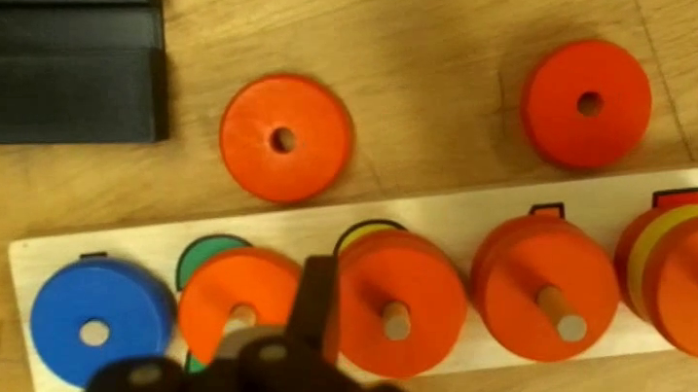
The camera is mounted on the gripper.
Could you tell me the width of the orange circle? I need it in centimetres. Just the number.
4.0
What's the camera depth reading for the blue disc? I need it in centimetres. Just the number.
19.5
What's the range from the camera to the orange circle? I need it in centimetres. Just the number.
19.0
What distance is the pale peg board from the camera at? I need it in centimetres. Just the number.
20.5
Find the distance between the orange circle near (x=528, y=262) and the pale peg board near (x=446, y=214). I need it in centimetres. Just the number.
2.8
